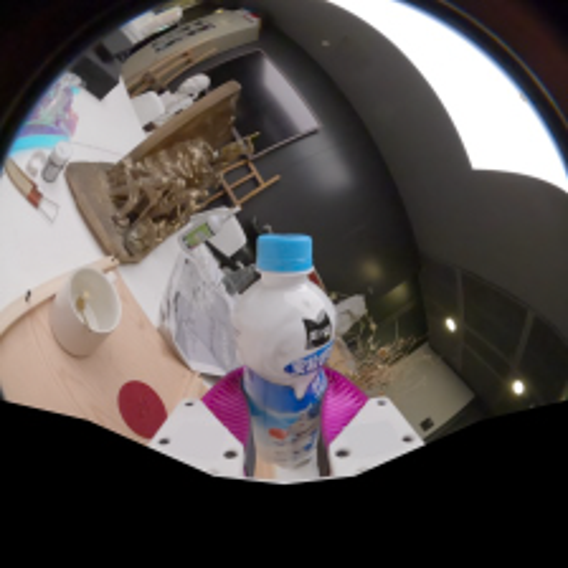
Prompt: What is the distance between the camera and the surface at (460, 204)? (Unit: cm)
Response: 144.7 centimeters.

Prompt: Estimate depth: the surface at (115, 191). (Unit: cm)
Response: 33.1 centimeters.

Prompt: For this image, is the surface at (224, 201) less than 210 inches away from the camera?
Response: Yes.

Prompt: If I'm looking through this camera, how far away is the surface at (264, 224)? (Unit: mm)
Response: 2354 millimeters.

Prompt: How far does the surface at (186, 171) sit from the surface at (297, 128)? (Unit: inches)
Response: 84.1 inches.

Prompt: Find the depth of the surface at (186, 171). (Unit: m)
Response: 0.455 meters.

